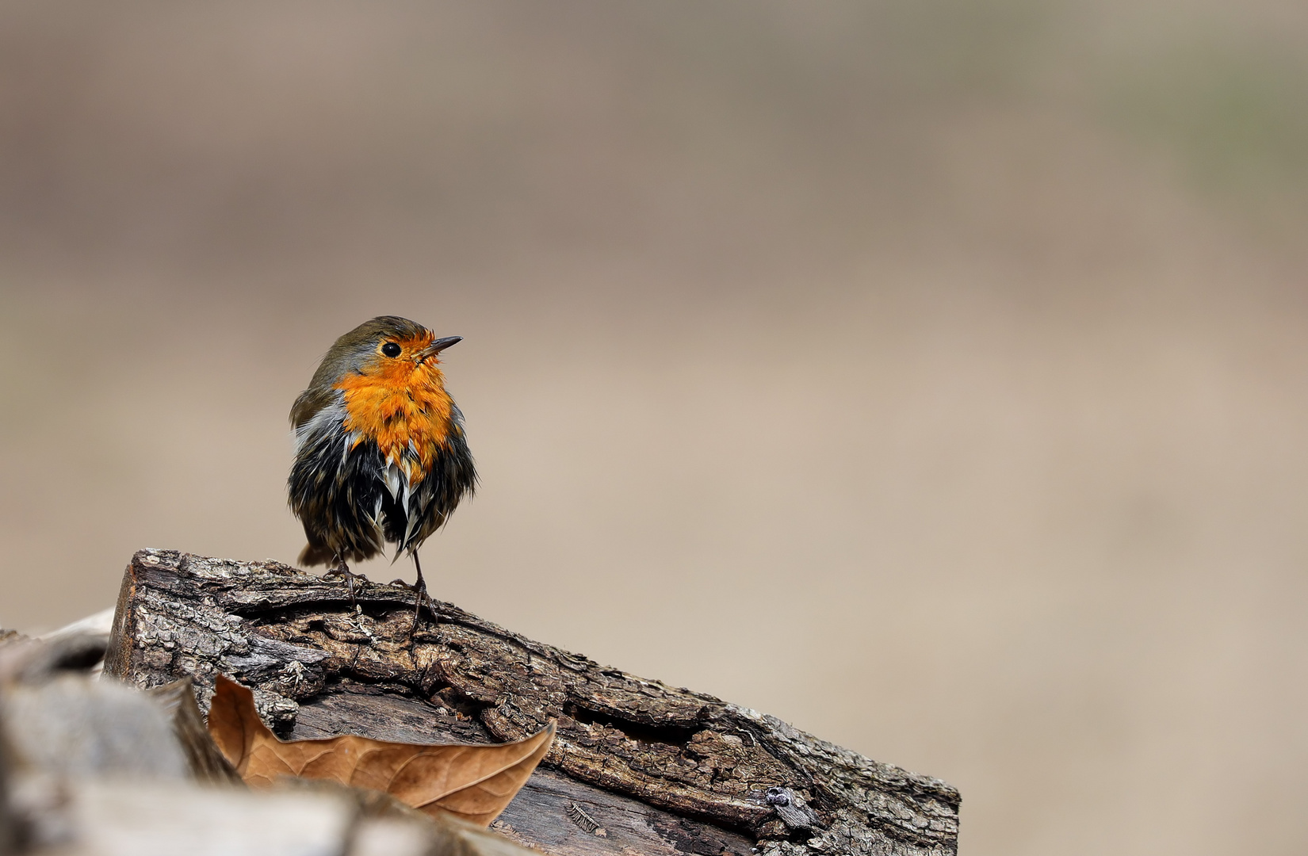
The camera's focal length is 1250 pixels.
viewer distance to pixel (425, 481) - 50.5 centimetres
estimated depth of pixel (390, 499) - 50.0 centimetres
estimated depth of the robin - 49.7 centimetres
